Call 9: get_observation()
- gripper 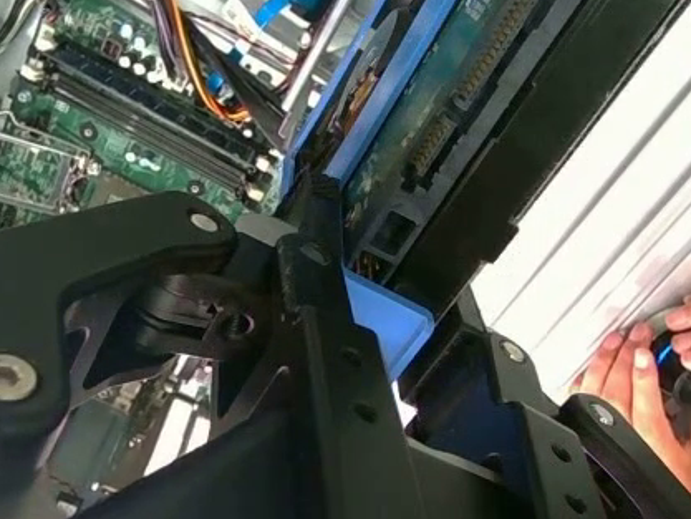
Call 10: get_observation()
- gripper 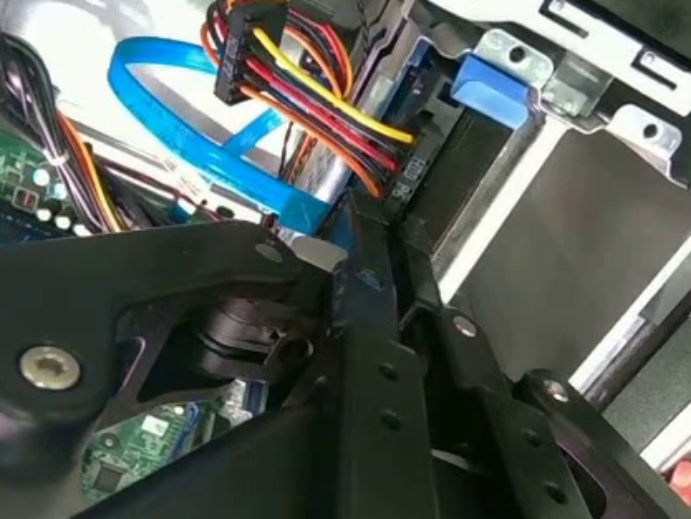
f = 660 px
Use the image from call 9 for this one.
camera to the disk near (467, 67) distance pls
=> 11.8 cm
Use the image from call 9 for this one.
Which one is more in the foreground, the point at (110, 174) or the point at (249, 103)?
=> the point at (249, 103)
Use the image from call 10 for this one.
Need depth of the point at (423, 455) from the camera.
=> 8.0 cm
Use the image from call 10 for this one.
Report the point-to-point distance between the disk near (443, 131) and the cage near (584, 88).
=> 3.2 cm
